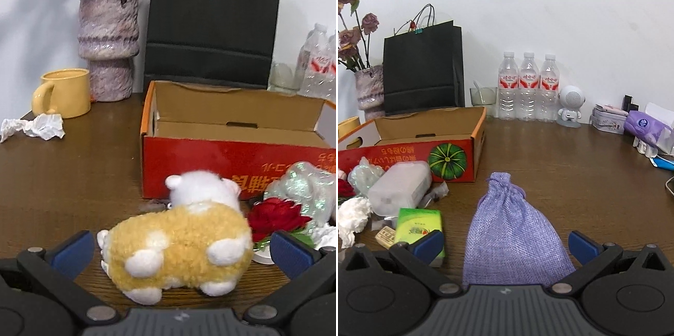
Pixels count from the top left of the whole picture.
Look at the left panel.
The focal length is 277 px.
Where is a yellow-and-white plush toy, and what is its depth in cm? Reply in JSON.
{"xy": [181, 250], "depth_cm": 16.5}
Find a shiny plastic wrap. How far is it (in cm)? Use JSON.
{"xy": [306, 185], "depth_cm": 23.1}
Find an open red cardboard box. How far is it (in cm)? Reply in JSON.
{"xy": [258, 163], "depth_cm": 26.2}
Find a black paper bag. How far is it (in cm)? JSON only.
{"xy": [210, 25], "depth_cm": 48.2}
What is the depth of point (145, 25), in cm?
55.9
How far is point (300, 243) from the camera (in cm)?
11.2
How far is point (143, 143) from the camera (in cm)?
24.7
